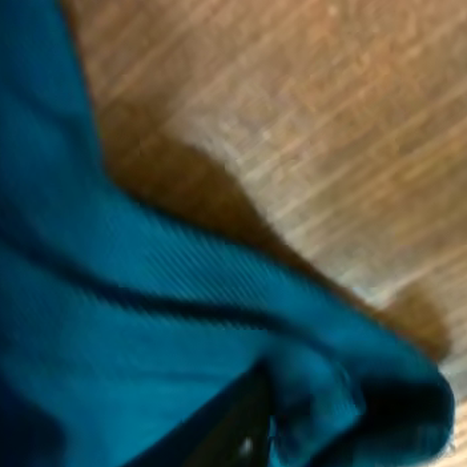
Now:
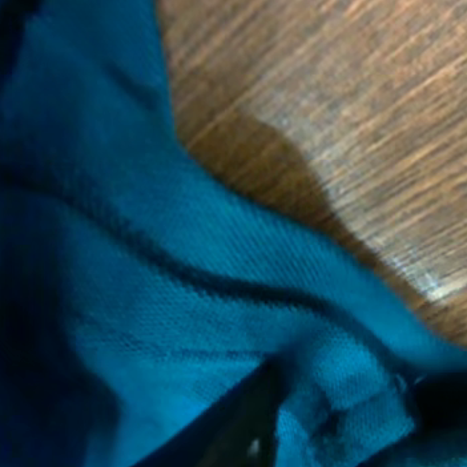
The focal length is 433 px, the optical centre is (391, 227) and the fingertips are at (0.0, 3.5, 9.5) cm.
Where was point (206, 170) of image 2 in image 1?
[134, 194]
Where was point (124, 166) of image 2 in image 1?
[45, 191]
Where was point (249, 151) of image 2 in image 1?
[175, 174]
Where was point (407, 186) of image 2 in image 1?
[329, 203]
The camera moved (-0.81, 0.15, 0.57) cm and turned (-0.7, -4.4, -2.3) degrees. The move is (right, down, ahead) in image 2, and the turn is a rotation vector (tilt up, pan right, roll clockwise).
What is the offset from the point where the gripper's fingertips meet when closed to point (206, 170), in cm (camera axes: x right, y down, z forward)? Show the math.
Same point in image 1: (134, 194)
Lens distortion: small
With the camera's turn undone = (134, 194) rotated by (0.7, 4.4, 2.3) degrees = (178, 181)
Shift in x = 178 − 206 = -28 px
Pixels from centre = 178 − 391 = -213 px
Depth = (focal length × move right − pixels from centre × move ahead) / shift = (433 × (-0.81) − (-213) × 0.57) / (-28) = (-350.73 − (-121.41)) / (-28) = -229.32 / (-28) = 8.2 cm
Right of the camera = (x − centre x) × depth / focal length = (206 − 391) × 8.2 / 433 = -3.5 cm
Down from the camera = (y − centre y) × depth / focal length = (170 − 227) × 8.2 / 433 = -1.1 cm
From the fingertips = (right, down, depth) − fingertips = (-3.5, -1.1, 8.2) − (0.0, 3.5, 9.5) = (-3.5, -4.6, -1.3) cm
If I closed now, would that point be between the fingertips? no
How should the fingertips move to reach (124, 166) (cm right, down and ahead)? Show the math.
Same point in image 1: (45, 191)
Lens distortion: small
With the camera's turn undone = (45, 191) rotated by (0.7, 4.4, 2.3) degrees = (98, 175)
Shift in x = 98 − 124 = -26 px
Pixels from centre = 98 − 391 = -293 px
Depth = (focal length × move right − pixels from centre × move ahead) / shift = (433 × (-0.81) − (-293) × 0.57) / (-26) = (-350.73 − (-167.01)) / (-26) = -183.72 / (-26) = 7.1 cm
Right of the camera = (x − centre x) × depth / focal length = (124 − 391) × 7.1 / 433 = -4.4 cm
Down from the camera = (y − centre y) × depth / focal length = (166 − 227) × 7.1 / 433 = -1.0 cm
From the fingertips = (right, down, depth) − fingertips = (-4.4, -1.0, 7.1) − (0.0, 3.5, 9.5) = (-4.4, -4.5, -2.4) cm
If I closed now, would that point be between the fingertips? no
